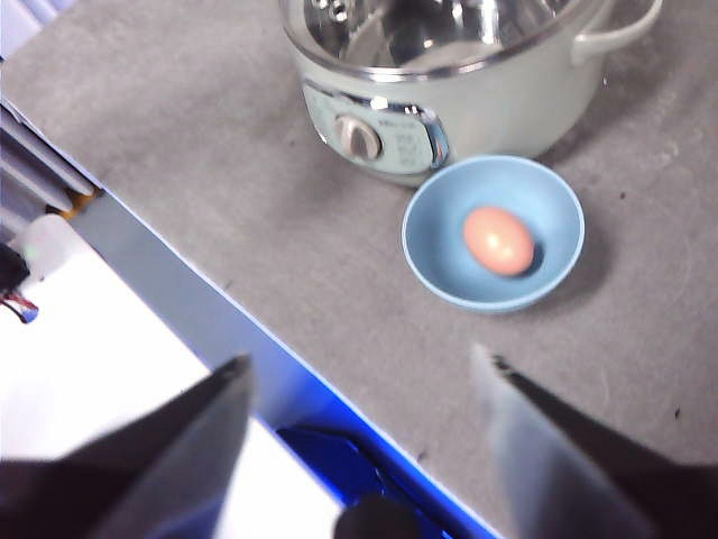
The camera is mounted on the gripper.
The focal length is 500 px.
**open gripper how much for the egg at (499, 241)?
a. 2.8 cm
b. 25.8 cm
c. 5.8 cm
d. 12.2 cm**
c

